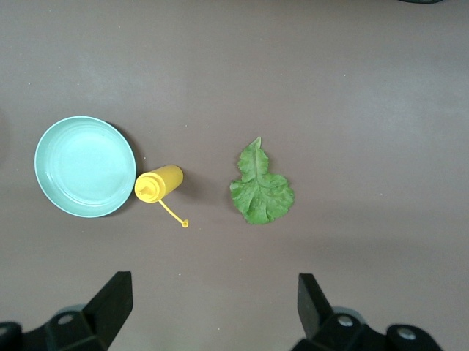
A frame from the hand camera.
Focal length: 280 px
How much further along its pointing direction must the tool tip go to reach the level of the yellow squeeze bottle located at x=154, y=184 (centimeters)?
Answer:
Looks like 26.0 cm.
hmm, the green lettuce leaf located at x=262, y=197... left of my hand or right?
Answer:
From what I can see, right.
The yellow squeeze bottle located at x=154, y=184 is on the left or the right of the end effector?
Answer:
From what I can see, left.
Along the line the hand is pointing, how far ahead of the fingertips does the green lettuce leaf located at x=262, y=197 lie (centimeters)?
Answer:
The green lettuce leaf located at x=262, y=197 is 39.8 cm ahead.
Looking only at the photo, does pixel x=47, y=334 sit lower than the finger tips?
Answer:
Yes.
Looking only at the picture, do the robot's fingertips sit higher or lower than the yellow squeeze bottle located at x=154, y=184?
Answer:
The robot's fingertips are lower in the picture.
